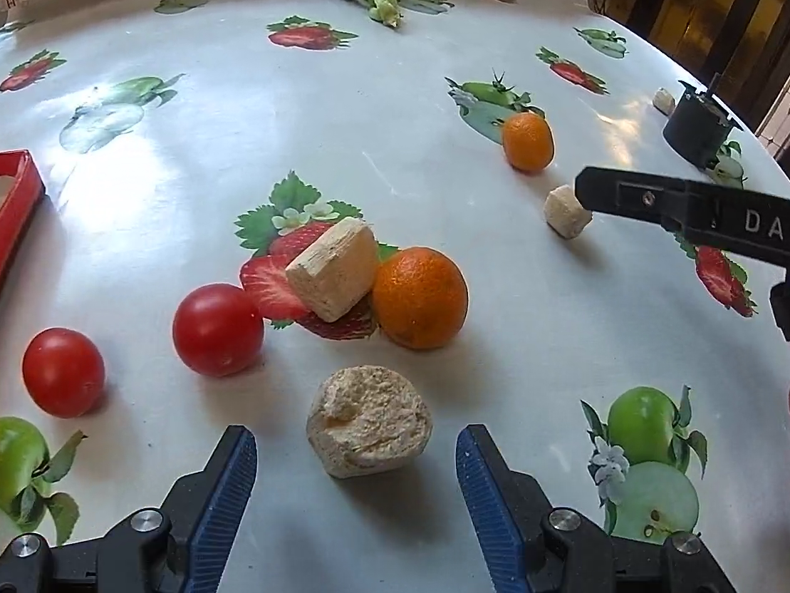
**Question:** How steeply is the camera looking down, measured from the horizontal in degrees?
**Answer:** Roughly 54°.

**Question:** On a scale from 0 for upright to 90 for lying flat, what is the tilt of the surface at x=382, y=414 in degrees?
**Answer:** Roughly 87°.

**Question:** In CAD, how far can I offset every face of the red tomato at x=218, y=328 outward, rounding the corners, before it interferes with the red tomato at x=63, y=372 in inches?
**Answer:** Roughly 1 in.

